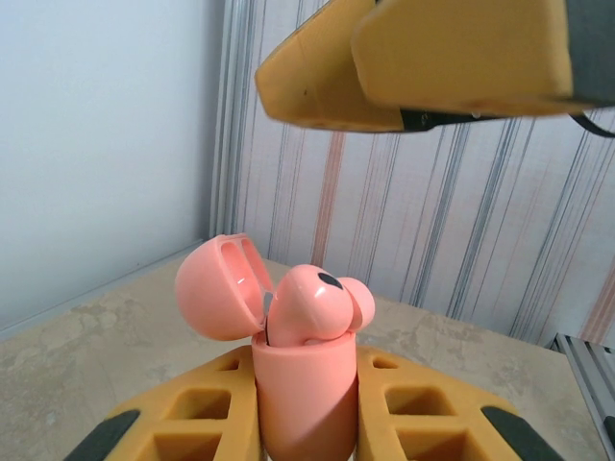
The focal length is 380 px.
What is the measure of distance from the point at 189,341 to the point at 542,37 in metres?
0.524

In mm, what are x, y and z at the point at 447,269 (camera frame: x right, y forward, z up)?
(278, 722, -80)

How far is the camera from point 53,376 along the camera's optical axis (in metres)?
0.420

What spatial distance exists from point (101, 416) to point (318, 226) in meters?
0.529

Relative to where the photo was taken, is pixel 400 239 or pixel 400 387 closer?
pixel 400 387

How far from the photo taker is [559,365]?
0.580 metres

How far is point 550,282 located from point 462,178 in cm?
24.0

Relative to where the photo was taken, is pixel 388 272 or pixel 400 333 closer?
pixel 400 333

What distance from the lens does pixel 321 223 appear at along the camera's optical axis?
80.5 centimetres

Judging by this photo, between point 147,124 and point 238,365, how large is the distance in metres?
0.725

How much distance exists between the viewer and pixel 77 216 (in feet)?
2.047

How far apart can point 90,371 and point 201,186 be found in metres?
0.542

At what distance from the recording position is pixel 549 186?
62.6cm

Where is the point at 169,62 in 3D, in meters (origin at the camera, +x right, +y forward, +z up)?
(-0.256, 0.711, 0.316)

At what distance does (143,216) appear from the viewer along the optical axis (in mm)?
764

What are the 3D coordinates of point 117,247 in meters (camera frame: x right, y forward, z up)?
(-0.361, 0.723, -0.037)

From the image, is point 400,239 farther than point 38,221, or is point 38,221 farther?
point 400,239

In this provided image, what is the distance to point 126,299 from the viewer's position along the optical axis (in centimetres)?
58.7

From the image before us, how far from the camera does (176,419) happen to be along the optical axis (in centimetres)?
6.5

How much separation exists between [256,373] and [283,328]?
0.035 ft

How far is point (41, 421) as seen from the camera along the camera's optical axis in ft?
1.207

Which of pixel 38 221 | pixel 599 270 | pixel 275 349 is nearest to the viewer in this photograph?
pixel 275 349

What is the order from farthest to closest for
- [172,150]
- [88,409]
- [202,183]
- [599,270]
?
[202,183] > [172,150] > [599,270] > [88,409]
